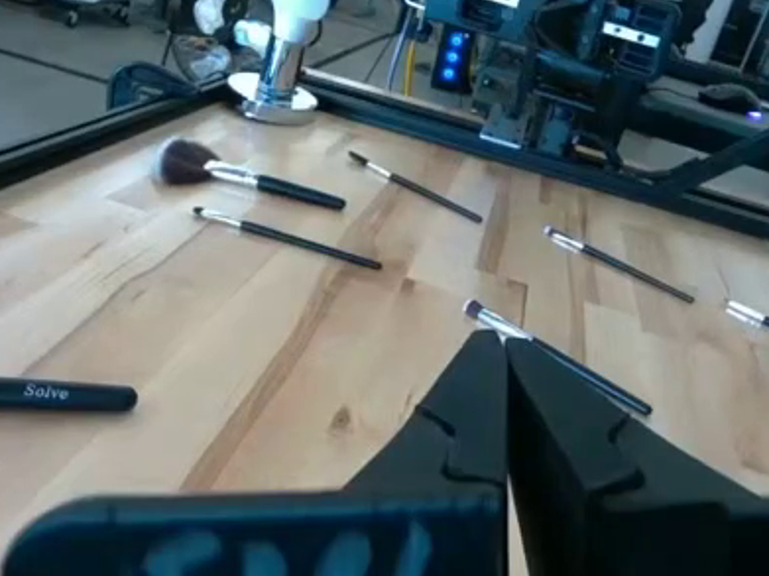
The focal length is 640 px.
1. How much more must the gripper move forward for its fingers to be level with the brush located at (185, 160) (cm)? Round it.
28 cm
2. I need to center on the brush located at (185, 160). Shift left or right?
left
